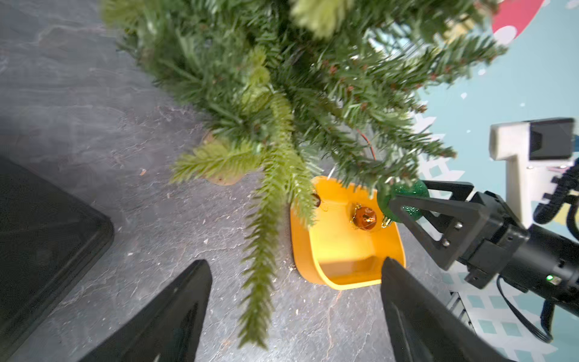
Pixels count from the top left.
(1) How much do the fingers need to go left or right to get in line with the yellow tray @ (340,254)? Tell me briefly.
Solution: 95 mm to the right, approximately.
